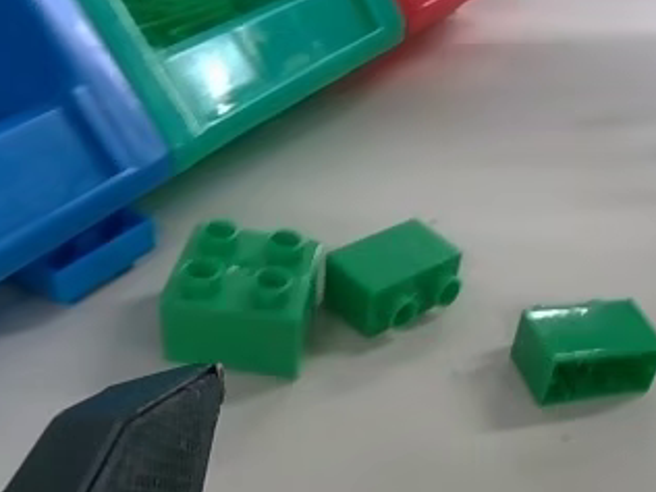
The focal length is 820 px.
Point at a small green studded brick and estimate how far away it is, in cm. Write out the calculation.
Position in the image: (241, 289)
Edges: (166, 286), (312, 307)
Apparent size = √((312 - 166)² + (307 - 286)²) = 148 px
Physical size ≈ 3.2 cm
Depth = focal length · physical size / apparent size = 820 · 3.2 / 148 = 17.7 cm
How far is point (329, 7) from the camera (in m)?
0.247
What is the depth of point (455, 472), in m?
0.175
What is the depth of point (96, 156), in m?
0.182
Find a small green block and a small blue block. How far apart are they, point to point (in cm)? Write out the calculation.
Small green block: at (596, 347), depth ≈ 18.9 cm
Small blue block: at (90, 260), depth ≈ 19.3 cm
Gap in the image plane ≈ 12.0 cm
Depth gap = 19.3 - 18.9 = 0.4 cm
Distance = √(gap in the image plane² + depth gap²) = √(12.0² + 0.4²) = 12.0 cm
